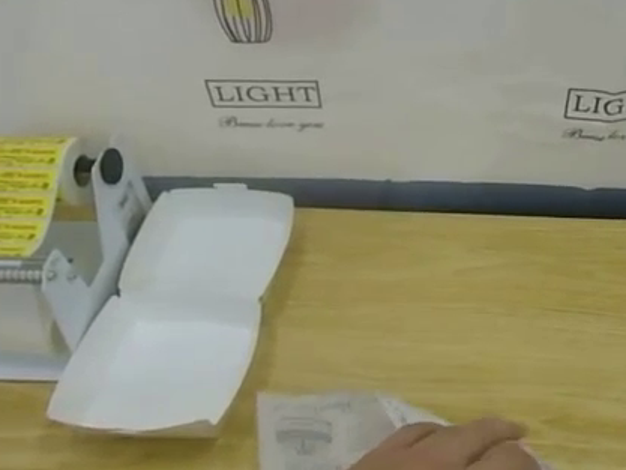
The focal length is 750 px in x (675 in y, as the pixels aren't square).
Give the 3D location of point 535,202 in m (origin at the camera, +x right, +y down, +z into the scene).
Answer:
(0.202, -0.033, 0.667)

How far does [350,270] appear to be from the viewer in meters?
0.639

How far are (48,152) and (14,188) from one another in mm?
37

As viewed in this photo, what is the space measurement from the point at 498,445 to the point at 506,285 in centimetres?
20.8

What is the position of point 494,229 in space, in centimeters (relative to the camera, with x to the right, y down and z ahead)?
(15.9, -0.4, 65.1)

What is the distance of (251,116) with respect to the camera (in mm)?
654

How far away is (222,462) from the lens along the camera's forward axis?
54.4cm

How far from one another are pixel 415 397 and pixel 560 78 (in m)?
0.294

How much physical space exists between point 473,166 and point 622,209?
141mm

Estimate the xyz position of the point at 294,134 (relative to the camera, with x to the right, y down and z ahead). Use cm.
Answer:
(-1.5, -9.7, 66.3)

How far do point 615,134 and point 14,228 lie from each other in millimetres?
470

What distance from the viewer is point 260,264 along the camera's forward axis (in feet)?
2.029

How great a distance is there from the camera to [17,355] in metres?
0.604

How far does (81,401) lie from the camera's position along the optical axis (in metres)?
0.545

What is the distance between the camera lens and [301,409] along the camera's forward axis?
21.32 inches

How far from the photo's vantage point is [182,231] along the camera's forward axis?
65.5 cm

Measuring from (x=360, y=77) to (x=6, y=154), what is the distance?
0.273 metres

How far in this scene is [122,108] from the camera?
0.659m
